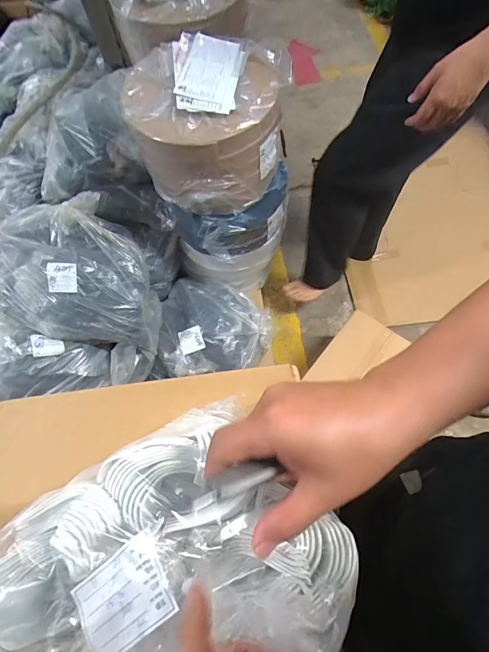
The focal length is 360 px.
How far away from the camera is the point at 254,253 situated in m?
1.050

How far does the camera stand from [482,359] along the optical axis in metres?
0.232

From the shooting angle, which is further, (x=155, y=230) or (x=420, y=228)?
(x=420, y=228)

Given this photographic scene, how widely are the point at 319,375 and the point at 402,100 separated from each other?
751mm

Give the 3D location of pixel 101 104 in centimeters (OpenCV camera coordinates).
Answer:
(-36.6, -56.7, 91.5)

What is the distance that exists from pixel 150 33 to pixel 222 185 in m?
0.370

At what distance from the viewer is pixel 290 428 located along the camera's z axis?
209 millimetres

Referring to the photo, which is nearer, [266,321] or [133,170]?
[133,170]

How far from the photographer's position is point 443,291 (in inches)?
60.20

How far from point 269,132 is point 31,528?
771mm

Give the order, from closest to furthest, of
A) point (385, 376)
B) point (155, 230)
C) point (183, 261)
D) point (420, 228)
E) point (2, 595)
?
1. point (385, 376)
2. point (2, 595)
3. point (155, 230)
4. point (183, 261)
5. point (420, 228)

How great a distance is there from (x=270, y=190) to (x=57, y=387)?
2.389 ft

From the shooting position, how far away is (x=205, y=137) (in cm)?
68.3

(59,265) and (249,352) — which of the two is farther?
(249,352)

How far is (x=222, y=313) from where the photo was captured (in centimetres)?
108.0

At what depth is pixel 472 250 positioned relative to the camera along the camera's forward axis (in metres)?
1.549

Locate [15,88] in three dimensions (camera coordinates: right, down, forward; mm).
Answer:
(-740, -765, 1151)

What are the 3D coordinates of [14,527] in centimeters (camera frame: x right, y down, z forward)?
(-20.0, 17.5, 30.9)

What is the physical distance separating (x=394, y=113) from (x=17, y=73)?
115.1cm

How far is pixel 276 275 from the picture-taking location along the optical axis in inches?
56.85

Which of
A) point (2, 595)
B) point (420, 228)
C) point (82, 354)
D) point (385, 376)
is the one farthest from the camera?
point (420, 228)

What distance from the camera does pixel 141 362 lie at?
106.4 centimetres

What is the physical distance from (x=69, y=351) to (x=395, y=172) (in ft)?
3.038
